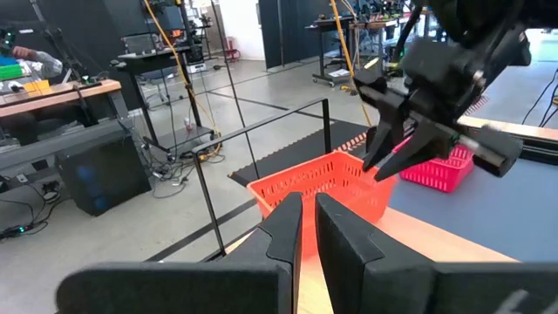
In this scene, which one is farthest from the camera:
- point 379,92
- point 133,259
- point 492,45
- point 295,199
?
point 133,259

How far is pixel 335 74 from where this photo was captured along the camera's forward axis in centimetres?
417.6

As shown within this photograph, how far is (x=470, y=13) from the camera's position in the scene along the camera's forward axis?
0.867 feet

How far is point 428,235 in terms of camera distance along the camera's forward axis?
329mm

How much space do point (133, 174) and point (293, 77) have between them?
3.474m

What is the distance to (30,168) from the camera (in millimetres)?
2030

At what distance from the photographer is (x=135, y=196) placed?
7.105ft

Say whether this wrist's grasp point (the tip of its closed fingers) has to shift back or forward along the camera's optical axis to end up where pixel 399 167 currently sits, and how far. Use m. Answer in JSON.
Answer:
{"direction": "forward", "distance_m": 0.185}

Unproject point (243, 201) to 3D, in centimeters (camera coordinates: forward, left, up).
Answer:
(193.1, 25.8, -28.9)

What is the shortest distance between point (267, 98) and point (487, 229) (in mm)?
3787

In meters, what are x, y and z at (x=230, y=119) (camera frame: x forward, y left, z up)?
(3.429, 0.616, 0.492)

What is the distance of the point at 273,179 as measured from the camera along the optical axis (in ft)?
1.205

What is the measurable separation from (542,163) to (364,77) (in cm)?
41.3

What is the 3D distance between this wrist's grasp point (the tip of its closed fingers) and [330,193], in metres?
0.309

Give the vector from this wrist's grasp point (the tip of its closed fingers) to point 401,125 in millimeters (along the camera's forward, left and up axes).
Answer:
(212, -127, 58)

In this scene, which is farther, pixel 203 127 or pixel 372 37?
pixel 372 37

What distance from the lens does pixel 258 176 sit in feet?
7.031

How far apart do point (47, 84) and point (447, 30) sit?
2.471 m

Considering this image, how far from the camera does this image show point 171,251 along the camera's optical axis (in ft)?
5.215

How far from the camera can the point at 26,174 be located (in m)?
2.029

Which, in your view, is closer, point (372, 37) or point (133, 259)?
point (133, 259)

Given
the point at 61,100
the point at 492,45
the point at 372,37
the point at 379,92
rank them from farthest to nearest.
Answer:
the point at 372,37 → the point at 61,100 → the point at 379,92 → the point at 492,45

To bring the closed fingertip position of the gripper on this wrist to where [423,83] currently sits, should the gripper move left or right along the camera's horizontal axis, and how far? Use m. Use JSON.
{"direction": "right", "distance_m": 0.133}

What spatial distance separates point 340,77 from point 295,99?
81.5 cm

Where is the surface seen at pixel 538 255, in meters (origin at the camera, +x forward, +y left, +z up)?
(0.328, -0.302, -0.112)

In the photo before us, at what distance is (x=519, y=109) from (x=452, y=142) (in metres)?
3.192

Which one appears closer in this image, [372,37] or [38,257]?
[38,257]
